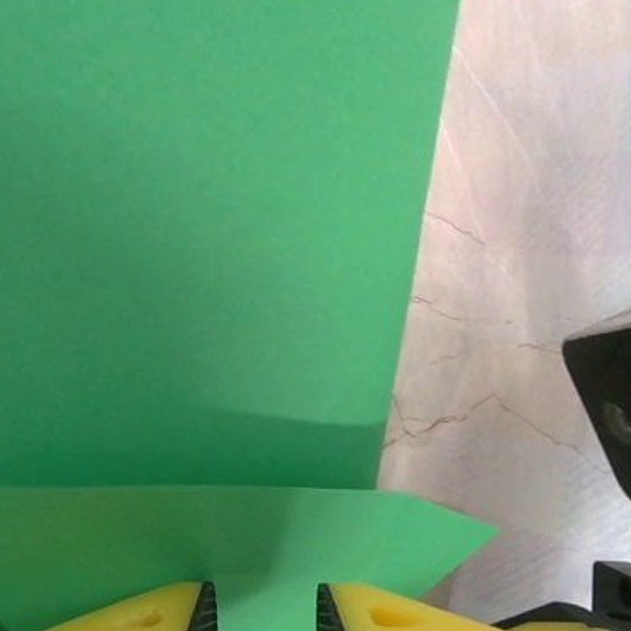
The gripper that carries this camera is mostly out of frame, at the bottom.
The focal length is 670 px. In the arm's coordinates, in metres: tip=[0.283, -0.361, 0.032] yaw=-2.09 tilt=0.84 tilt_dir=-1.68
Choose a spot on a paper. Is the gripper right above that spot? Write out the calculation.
Paper: pixel (100, 259)
Going straight down, the gripper lands at: (234, 601)
Error right in the image ≈ -0.015 m
Error up in the image ≈ 0.049 m
Image right, in the arm's axes = (cos(yaw), sin(yaw)) = (cos(-2.09), sin(-2.09)) = (-0.496, -0.868)
Image up, in the arm's axes = (-sin(yaw), cos(yaw)) = (0.868, -0.496)
Move = error right × image right + error up × image up = -0.015 × (-0.496, -0.868) + 0.049 × (0.868, -0.496) = (0.050, -0.011) m
Target = tip + move = (0.283, -0.361) + (0.050, -0.011) = (0.333, -0.372) m
Length of the move = √(0.050² + (-0.011)²) = 0.051 m
Lined up (within 0.02 m)? 0.051 ≥ 0.02, so no
